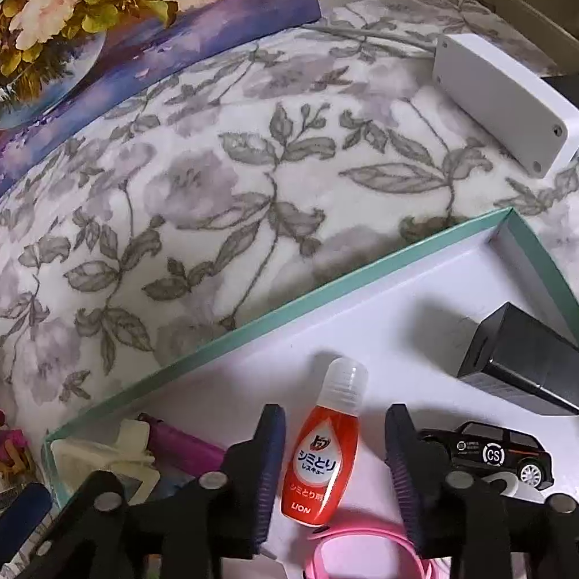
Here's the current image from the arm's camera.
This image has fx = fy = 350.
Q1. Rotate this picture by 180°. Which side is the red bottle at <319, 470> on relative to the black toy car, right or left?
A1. right

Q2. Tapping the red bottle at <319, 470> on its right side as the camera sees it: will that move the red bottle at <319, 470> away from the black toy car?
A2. yes

